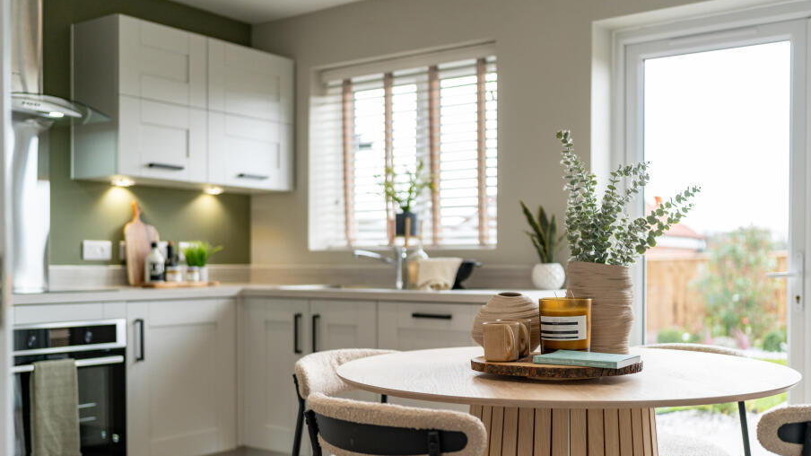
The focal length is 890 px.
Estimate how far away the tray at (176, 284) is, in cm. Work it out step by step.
Endpoints: (144, 285), (219, 284)
Actual size: about 37.4 cm
Size in the image = sqrt((219 - 144)^2 + (285 - 284)^2) = 75 px
Distance = focal length * actual size / size in the image = 890 * 37.4 / 75 = 443.8 cm
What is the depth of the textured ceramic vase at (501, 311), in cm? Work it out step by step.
Endpoints: (473, 323), (539, 323)
Actual size: about 16.5 cm
Size in the image = 539 - 473 = 66 px
Distance = focal length * actual size / size in the image = 890 * 16.5 / 66 = 222.5 cm
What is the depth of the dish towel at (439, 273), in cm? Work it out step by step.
Endpoints: (418, 262), (462, 262)
Actual size: about 19.7 cm
Size in the image = 462 - 418 = 44 px
Distance = focal length * actual size / size in the image = 890 * 19.7 / 44 = 398.5 cm
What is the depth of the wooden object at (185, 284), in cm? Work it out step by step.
Endpoints: (143, 285), (219, 284)
Actual size: about 37.7 cm
Size in the image = sqrt((219 - 143)^2 + (285 - 284)^2) = 76 px
Distance = focal length * actual size / size in the image = 890 * 37.7 / 76 = 441.5 cm
